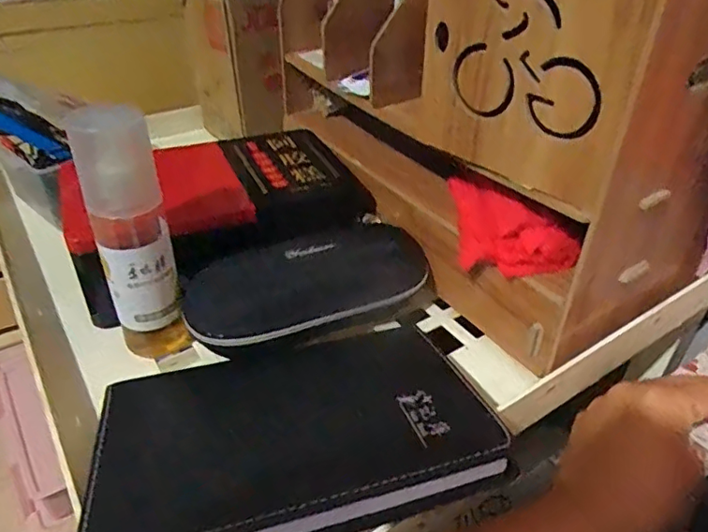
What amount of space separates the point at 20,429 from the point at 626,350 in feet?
3.817

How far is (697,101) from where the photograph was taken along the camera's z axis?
27.5 centimetres

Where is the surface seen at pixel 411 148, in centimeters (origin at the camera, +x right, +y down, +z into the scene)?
(5.1, -10.4, 49.6)

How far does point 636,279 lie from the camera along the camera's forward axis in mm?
341

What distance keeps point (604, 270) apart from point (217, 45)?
427mm

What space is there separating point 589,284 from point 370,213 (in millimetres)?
170

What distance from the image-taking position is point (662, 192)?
29.8cm

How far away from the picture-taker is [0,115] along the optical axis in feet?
1.391

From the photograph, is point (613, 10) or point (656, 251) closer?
point (613, 10)

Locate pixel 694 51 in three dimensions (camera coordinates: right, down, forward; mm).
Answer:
(151, -95, 250)

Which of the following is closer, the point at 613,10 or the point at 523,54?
the point at 613,10

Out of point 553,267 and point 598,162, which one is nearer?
point 598,162

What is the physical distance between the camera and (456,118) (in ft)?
1.077

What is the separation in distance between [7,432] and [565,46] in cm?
123.6

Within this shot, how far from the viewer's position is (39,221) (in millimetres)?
497

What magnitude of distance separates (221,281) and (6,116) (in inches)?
9.08

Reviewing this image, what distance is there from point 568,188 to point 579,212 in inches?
0.52

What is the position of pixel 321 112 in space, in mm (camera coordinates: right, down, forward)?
(-29, -138, 509)

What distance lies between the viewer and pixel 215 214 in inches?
14.77

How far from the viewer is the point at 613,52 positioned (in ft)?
0.816

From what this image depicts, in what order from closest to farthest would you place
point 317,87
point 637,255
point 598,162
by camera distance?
point 598,162 < point 637,255 < point 317,87

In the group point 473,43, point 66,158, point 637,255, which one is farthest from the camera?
point 66,158

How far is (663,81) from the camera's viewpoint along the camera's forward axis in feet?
0.809
